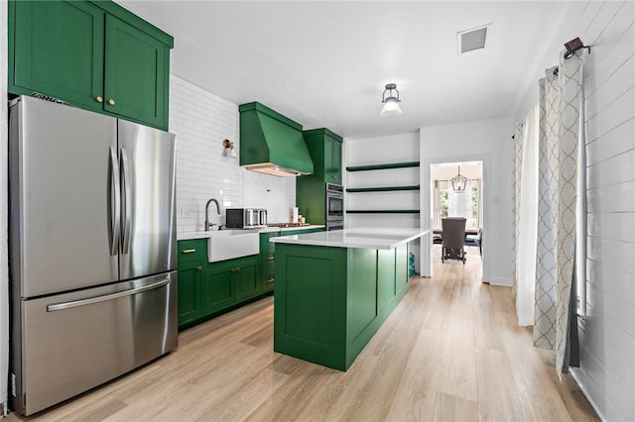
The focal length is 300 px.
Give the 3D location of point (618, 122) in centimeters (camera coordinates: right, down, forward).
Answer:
(146, -43, 146)

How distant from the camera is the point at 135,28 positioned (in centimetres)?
219

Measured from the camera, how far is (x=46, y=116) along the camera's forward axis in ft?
5.34

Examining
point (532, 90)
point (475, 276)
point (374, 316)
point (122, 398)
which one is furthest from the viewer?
point (475, 276)

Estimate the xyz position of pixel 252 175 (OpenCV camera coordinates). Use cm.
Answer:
(-96, -52, 444)

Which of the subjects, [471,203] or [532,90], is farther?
[471,203]

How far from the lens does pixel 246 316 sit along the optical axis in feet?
10.6

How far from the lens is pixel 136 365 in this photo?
205 centimetres

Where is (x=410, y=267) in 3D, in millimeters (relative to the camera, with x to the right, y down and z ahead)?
(1593, 980, 5168)

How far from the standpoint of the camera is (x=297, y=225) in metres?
4.76

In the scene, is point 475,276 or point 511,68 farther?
point 475,276

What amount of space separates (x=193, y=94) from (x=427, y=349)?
3.54 meters

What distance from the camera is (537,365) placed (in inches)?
86.2

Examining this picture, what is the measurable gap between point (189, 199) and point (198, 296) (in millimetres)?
1119

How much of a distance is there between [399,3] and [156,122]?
6.48 ft

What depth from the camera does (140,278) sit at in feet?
6.75

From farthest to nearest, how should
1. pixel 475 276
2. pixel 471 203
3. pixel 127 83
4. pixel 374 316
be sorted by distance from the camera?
pixel 471 203, pixel 475 276, pixel 374 316, pixel 127 83

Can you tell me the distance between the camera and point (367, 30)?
2.39 meters

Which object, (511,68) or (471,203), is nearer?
(511,68)

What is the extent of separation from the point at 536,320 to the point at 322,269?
1.84 meters

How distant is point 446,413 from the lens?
1.66m

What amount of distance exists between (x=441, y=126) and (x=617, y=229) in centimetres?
398

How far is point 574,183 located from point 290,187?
13.5 feet
